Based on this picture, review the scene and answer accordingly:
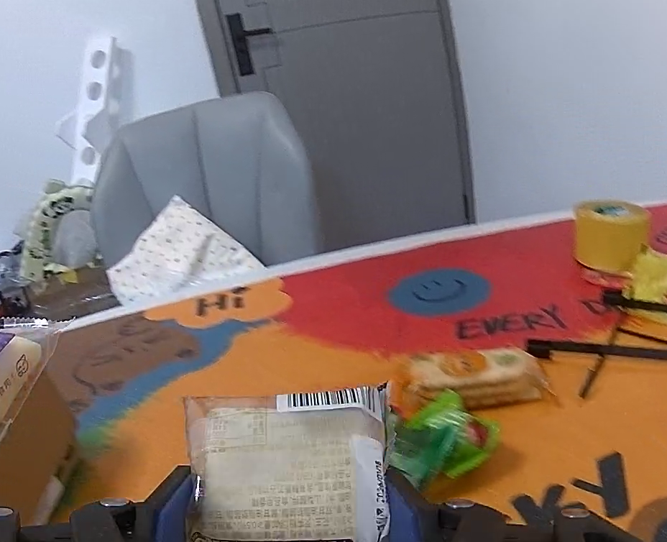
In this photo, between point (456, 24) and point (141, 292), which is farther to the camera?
point (456, 24)

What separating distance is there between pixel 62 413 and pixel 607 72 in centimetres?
115.5

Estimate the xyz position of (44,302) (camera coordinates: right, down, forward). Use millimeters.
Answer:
(-1004, 84, 1689)

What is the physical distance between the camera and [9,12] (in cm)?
158.0

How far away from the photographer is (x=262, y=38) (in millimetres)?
1794

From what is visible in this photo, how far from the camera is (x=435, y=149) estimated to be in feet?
6.69

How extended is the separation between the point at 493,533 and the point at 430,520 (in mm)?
16

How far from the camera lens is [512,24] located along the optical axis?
1.38 metres

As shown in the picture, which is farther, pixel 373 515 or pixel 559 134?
pixel 559 134

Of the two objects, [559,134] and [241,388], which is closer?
[241,388]

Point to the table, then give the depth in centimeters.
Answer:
[635, 489], 25.0 centimeters

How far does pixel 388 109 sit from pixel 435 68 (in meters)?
0.24

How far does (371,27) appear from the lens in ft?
5.99

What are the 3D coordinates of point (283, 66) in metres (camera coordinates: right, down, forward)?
(-0.167, -0.744, 1.844)

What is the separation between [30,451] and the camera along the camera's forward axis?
28.0 centimetres

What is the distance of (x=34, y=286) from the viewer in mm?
1654

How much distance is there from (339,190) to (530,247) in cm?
154.7

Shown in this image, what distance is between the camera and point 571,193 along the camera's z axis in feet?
4.30
